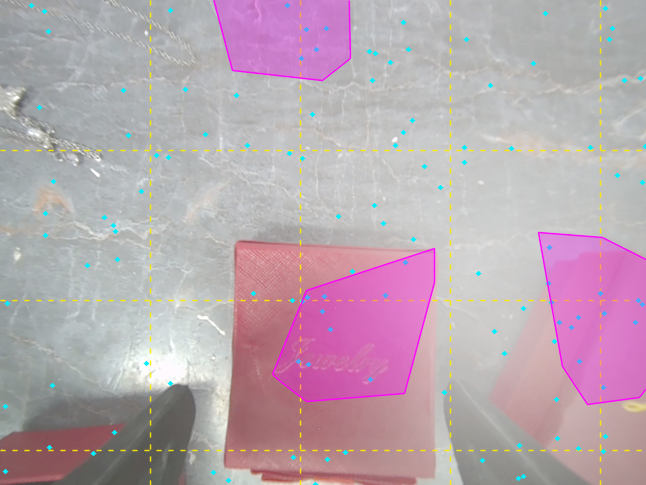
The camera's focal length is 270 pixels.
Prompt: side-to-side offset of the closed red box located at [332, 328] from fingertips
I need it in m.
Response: Right 0.005 metres

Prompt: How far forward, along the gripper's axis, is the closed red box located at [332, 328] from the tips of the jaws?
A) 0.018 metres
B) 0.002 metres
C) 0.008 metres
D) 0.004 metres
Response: A

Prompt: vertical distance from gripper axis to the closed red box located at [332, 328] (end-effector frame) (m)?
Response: Up 0.012 metres

